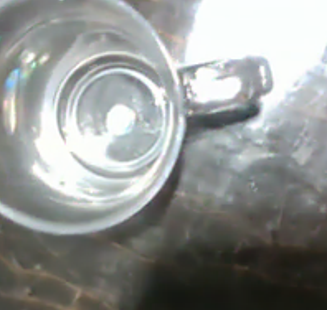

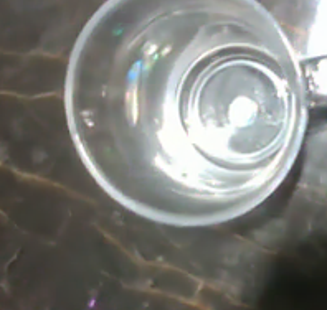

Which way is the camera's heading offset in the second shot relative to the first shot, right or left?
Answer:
left
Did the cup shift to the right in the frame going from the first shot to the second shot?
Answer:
yes
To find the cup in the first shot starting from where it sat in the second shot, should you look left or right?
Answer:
left
